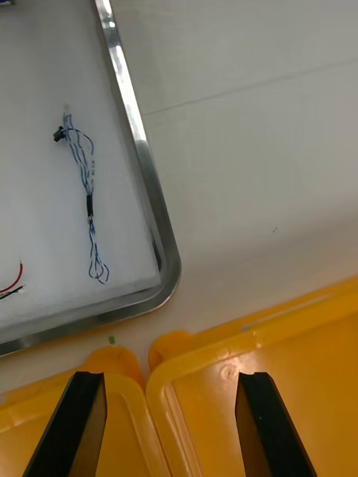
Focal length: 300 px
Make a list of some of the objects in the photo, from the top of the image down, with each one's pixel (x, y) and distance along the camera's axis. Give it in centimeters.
1. blue white wire bundle: [81, 146], 26.0 cm
2. metal tray: [14, 337], 24.3 cm
3. yellow plastic bin: [308, 344], 30.3 cm
4. yellow plastic bin: [131, 446], 28.5 cm

